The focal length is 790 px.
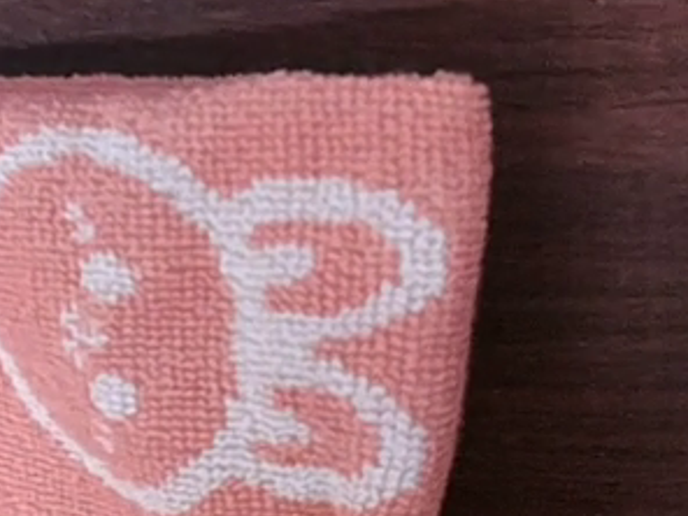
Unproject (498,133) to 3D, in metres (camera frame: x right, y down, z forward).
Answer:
(0.021, -0.017, 0.105)

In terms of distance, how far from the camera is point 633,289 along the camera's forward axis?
10.3 cm

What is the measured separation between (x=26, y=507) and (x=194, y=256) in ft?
0.168

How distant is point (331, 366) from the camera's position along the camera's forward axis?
8.8 centimetres

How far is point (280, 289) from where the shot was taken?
0.088 metres

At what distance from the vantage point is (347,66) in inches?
4.28

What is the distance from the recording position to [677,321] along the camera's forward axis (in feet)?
0.336

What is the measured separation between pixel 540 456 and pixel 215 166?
0.198ft

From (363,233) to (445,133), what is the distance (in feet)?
0.046

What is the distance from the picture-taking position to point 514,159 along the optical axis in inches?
4.14

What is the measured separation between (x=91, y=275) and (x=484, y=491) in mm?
62

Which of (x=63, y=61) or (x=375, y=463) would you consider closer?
(x=375, y=463)

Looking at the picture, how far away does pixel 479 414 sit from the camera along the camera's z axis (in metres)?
0.108

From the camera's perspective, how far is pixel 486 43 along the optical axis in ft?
0.344

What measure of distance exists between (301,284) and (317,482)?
24mm

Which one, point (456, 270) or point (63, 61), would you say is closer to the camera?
point (456, 270)

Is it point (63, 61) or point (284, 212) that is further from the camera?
point (63, 61)

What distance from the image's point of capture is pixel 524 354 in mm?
107

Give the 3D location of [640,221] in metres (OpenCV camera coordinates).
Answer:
(0.040, -0.005, 0.103)

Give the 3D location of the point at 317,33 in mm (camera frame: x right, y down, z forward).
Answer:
(-4, -32, 109)

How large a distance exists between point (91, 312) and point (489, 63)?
2.46 inches
